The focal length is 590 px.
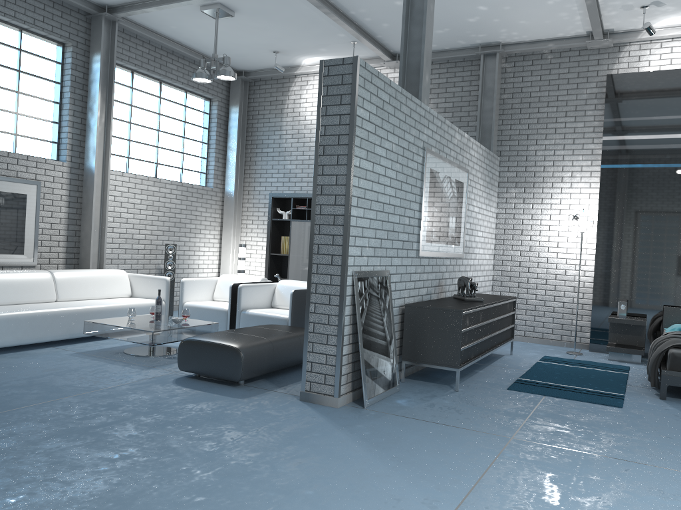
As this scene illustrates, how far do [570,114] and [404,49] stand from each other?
10.8 feet

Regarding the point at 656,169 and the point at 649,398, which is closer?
the point at 649,398

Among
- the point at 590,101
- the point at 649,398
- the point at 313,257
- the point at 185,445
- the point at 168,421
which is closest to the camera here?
the point at 185,445

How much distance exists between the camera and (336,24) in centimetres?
757

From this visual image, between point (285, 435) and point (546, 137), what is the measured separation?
5954 millimetres

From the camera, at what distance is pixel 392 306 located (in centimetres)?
486

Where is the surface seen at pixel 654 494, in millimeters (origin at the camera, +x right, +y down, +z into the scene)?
(1569, 1200, 2951)

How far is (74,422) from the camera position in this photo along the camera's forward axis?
3555mm

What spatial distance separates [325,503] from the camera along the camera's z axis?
264 centimetres

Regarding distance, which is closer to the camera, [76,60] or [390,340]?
[390,340]

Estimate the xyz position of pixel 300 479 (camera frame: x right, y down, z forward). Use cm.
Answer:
(-20, 110, 288)

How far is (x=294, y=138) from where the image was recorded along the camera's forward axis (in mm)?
9705

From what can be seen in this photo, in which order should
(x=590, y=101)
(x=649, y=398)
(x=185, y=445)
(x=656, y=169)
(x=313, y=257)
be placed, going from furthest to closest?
(x=590, y=101) > (x=656, y=169) > (x=649, y=398) > (x=313, y=257) > (x=185, y=445)

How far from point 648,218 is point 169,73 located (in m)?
6.89

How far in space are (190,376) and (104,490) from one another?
2278 millimetres

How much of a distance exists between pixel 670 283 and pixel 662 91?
91.2 inches

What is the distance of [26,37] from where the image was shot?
701 cm

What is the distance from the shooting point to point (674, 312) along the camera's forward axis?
6.90 meters

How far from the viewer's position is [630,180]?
23.8 feet

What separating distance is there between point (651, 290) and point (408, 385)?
3.89 meters

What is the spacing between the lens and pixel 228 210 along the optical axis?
390 inches

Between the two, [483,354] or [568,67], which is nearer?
[483,354]

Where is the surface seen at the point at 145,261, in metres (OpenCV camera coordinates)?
(-2.84, 0.10, 8.62)
